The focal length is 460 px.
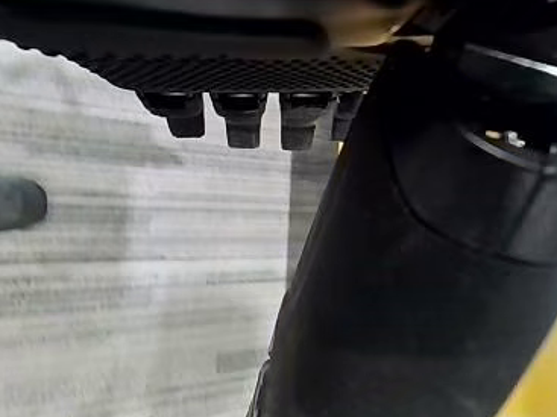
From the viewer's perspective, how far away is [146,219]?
24.08 inches

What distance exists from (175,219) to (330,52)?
1.914 ft

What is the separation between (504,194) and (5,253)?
1.917 ft

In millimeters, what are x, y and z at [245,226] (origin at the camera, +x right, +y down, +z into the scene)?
(-47, 26, 686)

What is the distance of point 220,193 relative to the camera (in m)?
0.662

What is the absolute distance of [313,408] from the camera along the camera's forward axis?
98 mm

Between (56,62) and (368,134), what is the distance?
1.848 ft

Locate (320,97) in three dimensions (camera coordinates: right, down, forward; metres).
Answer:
(0.013, -0.032, 0.131)

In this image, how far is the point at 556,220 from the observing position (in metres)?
0.073

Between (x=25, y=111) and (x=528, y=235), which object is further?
(x=25, y=111)

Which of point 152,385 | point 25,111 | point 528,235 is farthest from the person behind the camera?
point 152,385

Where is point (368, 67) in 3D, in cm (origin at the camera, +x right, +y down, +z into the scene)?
(1.6, -2.5, 7.9)

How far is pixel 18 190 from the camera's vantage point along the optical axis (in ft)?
1.694

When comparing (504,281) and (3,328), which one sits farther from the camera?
(3,328)

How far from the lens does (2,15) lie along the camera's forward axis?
0.059 m

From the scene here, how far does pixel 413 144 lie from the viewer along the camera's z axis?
74mm

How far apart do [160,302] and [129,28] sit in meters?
0.606

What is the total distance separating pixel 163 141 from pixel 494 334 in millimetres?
575

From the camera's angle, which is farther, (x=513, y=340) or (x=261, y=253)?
(x=261, y=253)

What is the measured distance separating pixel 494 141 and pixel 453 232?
0.016 meters

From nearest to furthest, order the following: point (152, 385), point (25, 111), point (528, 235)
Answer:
point (528, 235)
point (25, 111)
point (152, 385)

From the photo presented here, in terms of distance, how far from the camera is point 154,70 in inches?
3.52

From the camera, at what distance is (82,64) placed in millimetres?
85
